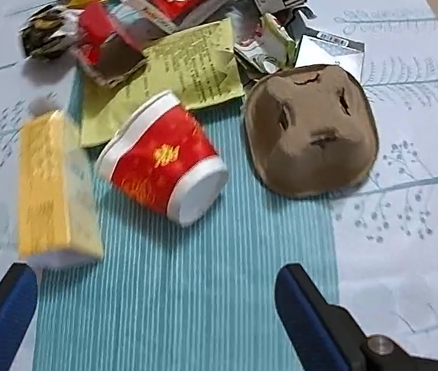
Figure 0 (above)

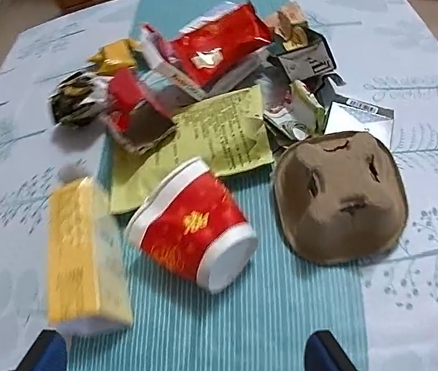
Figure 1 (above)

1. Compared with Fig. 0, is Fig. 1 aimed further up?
yes
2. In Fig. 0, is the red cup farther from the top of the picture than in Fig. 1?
no
